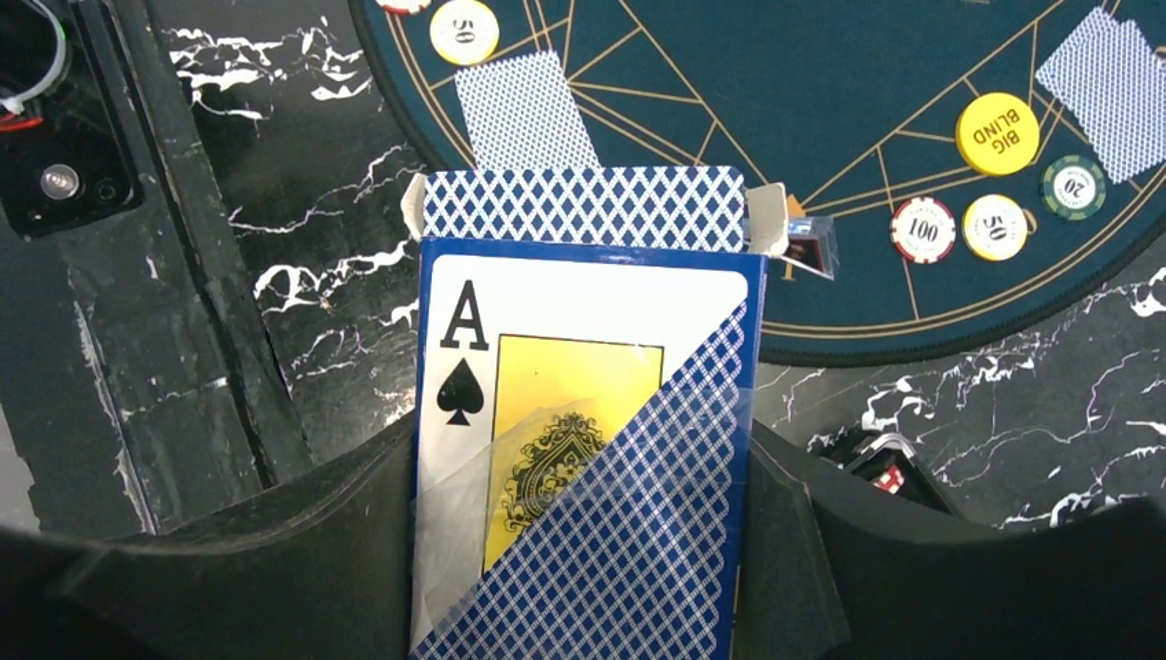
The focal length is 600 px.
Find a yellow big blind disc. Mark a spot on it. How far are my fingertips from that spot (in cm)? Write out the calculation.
Where the fingertips would meet: at (576, 412), depth ≈ 14.9 cm
Yellow big blind disc: at (997, 127), depth ≈ 36.0 cm
Forward = object depth - fingertip depth = 36.0 - 14.9 = 21.1 cm
Right of the fingertips ≈ 25.5 cm
Down from the fingertips ≈ -14.7 cm
Distance = √(forward² + right² + down²) = √(21.1² + 25.5² + (-14.7)²) = 36.2 cm
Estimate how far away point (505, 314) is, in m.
0.113
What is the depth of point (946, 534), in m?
0.063
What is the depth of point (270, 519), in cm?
7.6
